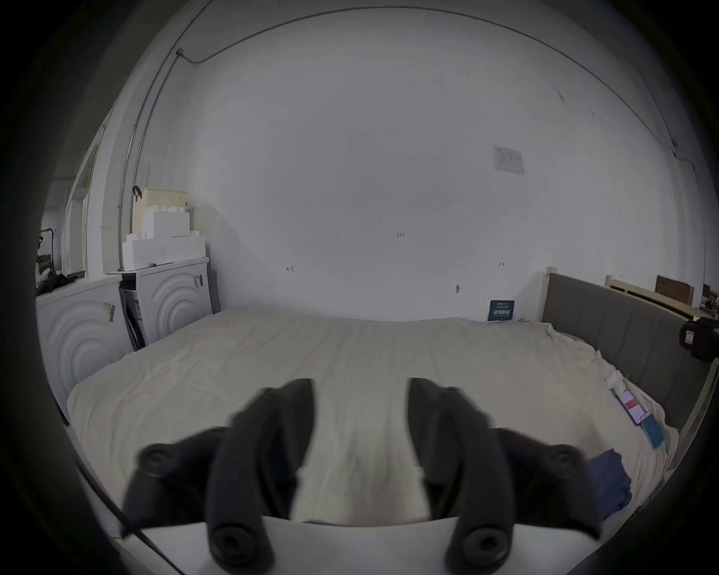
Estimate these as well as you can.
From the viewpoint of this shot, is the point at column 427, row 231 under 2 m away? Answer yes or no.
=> yes
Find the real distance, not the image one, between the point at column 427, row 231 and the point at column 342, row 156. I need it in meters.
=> 0.633 m
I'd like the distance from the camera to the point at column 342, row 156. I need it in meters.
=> 1.043 m
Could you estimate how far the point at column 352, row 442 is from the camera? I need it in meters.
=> 0.373 m
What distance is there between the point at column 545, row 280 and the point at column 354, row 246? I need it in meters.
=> 1.178 m
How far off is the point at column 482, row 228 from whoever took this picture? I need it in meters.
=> 1.019 m
